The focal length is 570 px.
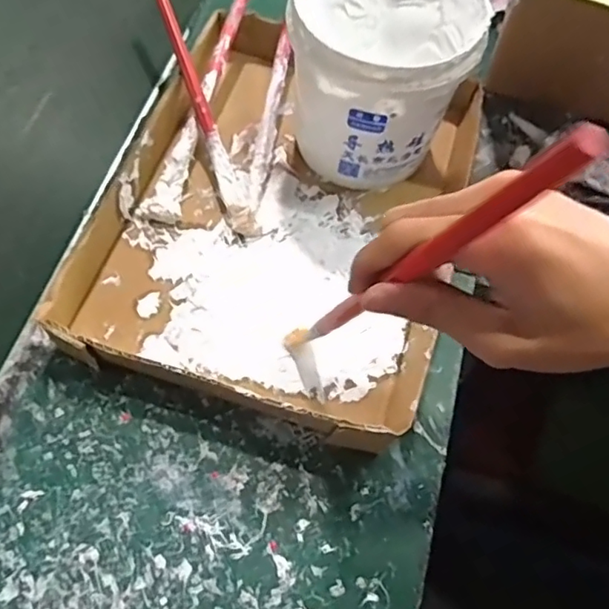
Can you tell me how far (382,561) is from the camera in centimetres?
32.3

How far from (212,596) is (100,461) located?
10.3 centimetres

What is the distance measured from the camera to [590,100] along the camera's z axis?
0.476 m

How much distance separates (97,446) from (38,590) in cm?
8.2

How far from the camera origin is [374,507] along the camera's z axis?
33.7 centimetres

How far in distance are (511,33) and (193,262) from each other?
0.967ft

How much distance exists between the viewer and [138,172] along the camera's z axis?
41.2 cm

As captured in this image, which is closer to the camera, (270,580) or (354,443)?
(270,580)

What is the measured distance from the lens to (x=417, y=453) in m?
0.352

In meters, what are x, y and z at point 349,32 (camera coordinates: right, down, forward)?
(0.032, -0.196, 0.422)

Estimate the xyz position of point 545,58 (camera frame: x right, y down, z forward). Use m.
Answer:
(0.185, -0.188, 0.454)

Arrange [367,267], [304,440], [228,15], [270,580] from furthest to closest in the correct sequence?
[228,15] → [304,440] → [270,580] → [367,267]

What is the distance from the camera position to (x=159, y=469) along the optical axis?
1.113 feet

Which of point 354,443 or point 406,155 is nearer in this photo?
point 354,443

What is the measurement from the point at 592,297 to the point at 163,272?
0.279m

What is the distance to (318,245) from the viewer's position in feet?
1.365

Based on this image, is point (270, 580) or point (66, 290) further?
point (66, 290)

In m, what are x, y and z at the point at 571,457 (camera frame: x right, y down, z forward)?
(0.436, 0.251, 0.943)

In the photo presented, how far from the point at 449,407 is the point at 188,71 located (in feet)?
1.010

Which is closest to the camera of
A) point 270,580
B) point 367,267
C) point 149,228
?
point 367,267

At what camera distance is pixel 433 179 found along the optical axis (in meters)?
0.464

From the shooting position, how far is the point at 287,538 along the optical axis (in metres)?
0.326

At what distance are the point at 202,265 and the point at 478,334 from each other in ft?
0.758
